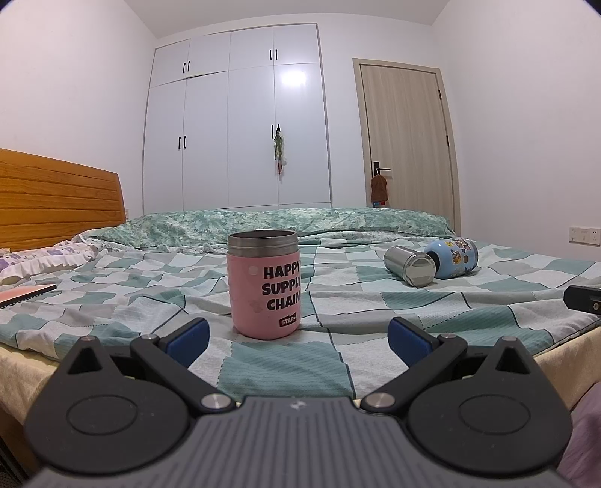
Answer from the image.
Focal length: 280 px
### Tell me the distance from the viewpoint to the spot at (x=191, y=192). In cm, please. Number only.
233.9

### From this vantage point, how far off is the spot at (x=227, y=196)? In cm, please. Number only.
234.3

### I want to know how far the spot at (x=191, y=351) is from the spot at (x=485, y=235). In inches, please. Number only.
99.0

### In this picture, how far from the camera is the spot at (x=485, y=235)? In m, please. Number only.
2.021

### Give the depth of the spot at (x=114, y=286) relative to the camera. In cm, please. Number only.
54.4

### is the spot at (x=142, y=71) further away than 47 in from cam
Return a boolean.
true

